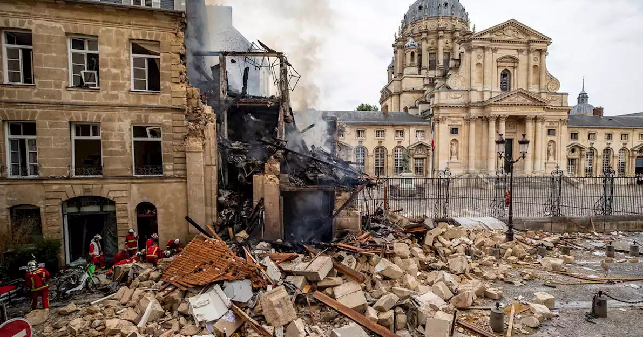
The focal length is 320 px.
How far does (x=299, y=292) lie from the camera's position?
7488 millimetres

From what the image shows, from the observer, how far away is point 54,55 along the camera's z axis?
10.6 metres

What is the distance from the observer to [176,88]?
1147 centimetres

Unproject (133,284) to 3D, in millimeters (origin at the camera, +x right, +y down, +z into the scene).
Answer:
(-4780, 2960, 8177)

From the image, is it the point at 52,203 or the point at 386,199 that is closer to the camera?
the point at 52,203

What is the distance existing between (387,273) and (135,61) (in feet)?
36.4

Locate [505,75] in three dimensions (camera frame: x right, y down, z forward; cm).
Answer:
(2423, -1229, 4176)

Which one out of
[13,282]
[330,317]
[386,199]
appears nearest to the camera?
[330,317]

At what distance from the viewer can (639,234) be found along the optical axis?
15074 millimetres

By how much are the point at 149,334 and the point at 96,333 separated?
3.79 ft

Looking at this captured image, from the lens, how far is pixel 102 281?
9.29 m

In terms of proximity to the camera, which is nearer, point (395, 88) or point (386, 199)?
point (386, 199)

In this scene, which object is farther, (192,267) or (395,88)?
(395,88)

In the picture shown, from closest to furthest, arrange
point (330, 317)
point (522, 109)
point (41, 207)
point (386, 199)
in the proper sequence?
point (330, 317), point (41, 207), point (386, 199), point (522, 109)

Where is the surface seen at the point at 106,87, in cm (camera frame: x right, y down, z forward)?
(-735, -277, 1094)

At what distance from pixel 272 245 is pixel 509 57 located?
4307 cm

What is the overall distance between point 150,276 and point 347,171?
794cm

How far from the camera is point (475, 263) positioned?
34.9 ft

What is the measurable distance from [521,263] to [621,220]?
892 centimetres

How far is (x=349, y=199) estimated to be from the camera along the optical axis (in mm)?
11317

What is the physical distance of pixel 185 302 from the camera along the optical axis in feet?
24.3

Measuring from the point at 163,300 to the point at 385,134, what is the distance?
36.9 meters

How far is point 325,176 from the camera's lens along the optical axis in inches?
493
